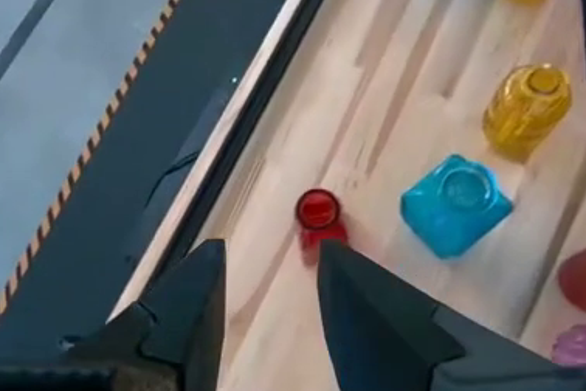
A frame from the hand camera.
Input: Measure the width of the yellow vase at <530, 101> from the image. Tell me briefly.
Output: About 60 mm across.
